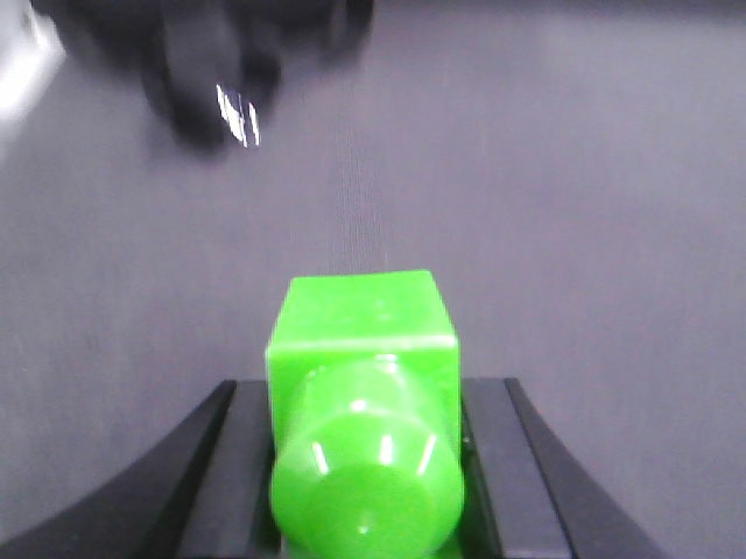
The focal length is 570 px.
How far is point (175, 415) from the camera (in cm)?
34.6
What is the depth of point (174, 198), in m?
0.476
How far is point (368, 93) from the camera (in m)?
0.597
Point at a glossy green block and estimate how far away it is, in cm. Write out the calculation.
Pixel: (364, 348)
Endpoints: (273, 419), (460, 413)
Span in pixels = sqrt((460 - 273)^2 + (419 - 413)^2) = 187 px
Real span ≈ 3.1 cm
Depth = focal length * real span / span in pixels = 570 * 3.1 / 187 = 9.4 cm
